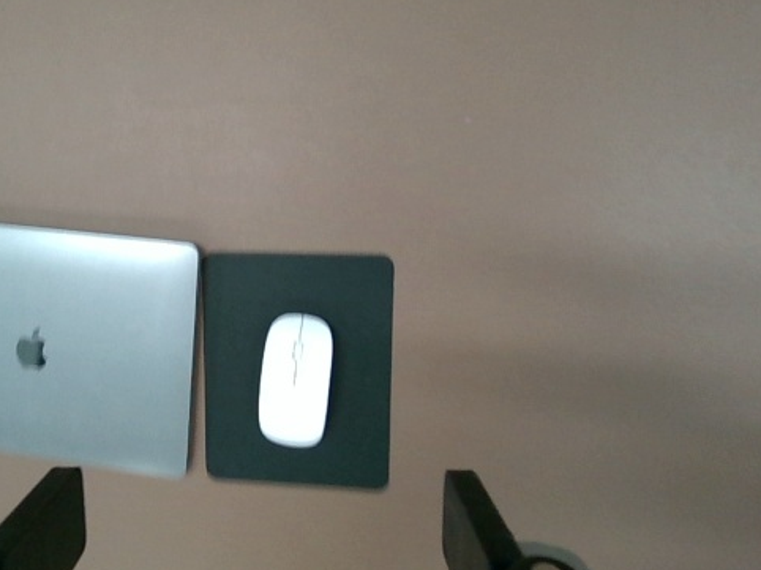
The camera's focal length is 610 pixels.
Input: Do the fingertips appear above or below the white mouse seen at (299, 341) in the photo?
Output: Below.
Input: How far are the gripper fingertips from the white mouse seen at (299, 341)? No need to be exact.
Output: 35 cm.
